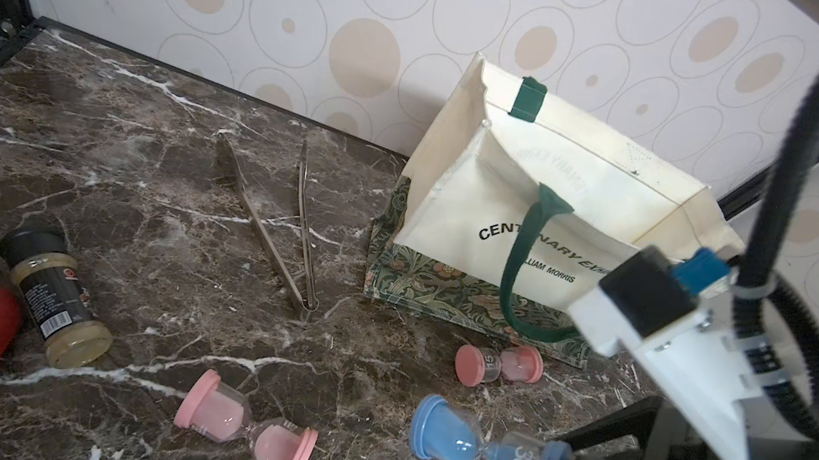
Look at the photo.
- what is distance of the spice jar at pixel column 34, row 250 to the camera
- 28.6 cm
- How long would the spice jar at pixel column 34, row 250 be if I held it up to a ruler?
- 11.4 cm
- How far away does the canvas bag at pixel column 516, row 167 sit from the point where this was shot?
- 28.5 cm
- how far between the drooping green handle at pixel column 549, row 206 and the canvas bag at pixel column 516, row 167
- 3.9 cm
